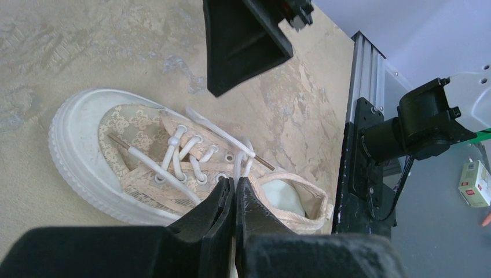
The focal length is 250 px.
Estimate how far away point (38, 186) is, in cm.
18.9
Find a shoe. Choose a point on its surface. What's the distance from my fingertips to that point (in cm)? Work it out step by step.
Where the fingertips would meet: at (236, 183), depth ≈ 14.8 cm
Shoe: at (143, 158), depth ≈ 18.6 cm
Ahead = object depth - fingertip depth = 18.6 - 14.8 = 3.8 cm
Right of the fingertips ≈ -7.1 cm
Down from the fingertips ≈ -1.2 cm
Straight-line distance = √(ahead² + right² + down²) = √(3.8² + (-7.1)² + (-1.2)²) = 8.1 cm
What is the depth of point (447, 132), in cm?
30.6
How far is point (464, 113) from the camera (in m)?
0.286
